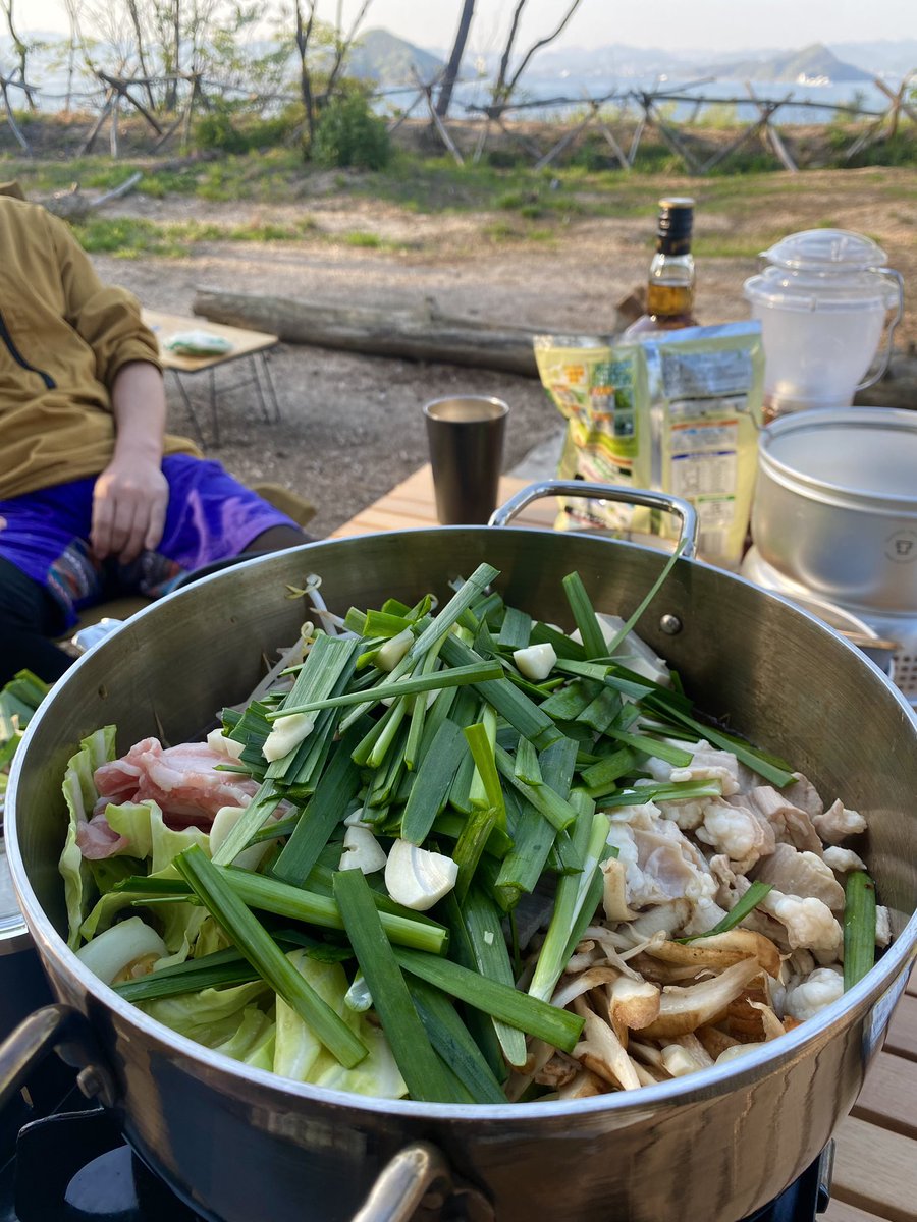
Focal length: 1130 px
Assess if the clear plastic water jug is at a larger distance from the camera than point (239,596). (yes/no)
yes
What's the camera's distance to point (426,873)?
66.2 centimetres
Give an estimate of the distance between point (722,506) and the clear plastic water jug at pixel (821,317).
28.2 centimetres
